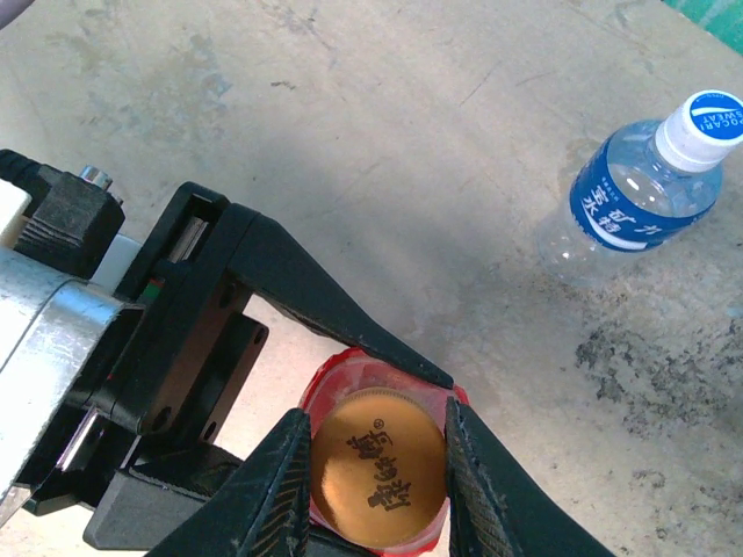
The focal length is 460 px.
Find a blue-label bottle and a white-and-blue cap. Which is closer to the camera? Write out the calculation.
Blue-label bottle: at (646, 186), depth ~ 22.7 cm
White-and-blue cap: at (709, 121), depth ~ 19.6 cm
Depths: 19.6 < 22.7
Answer: white-and-blue cap
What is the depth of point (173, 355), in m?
0.125
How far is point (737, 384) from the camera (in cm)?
31.6
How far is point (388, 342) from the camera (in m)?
0.141
